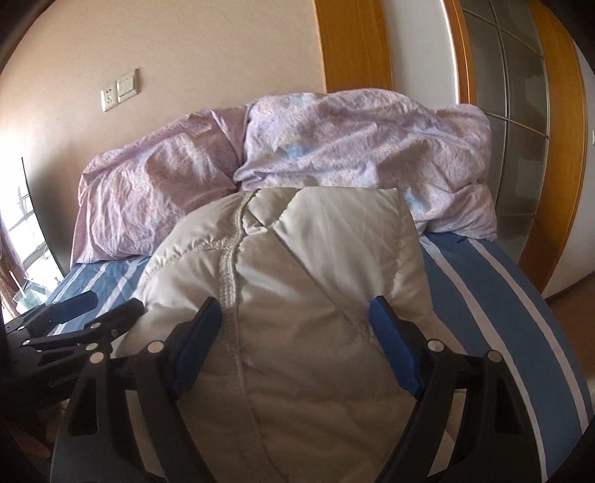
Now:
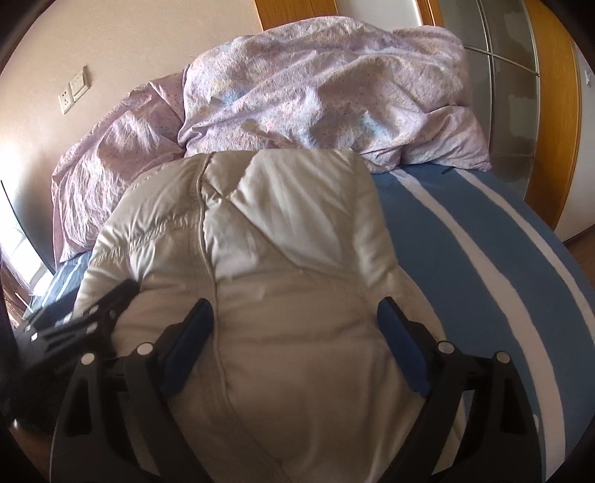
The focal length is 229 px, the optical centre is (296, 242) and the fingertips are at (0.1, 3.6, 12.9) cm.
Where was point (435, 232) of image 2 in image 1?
[451, 293]
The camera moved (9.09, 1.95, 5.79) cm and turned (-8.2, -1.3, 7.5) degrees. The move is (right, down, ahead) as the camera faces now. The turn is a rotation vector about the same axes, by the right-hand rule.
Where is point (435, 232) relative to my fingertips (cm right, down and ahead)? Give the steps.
In image 1: (451, 293)
Lens distortion: too large to triangulate
Estimated depth: about 23.3 cm
Right of the camera: about 16.2 cm
Down from the camera: about -1.2 cm
Offset = (right, down, depth) - fingertips = (16.2, -1.2, 23.3) - (0.1, 3.6, 12.9) = (16.1, -4.8, 10.4) cm
Would the fingertips close on that exact spot? no
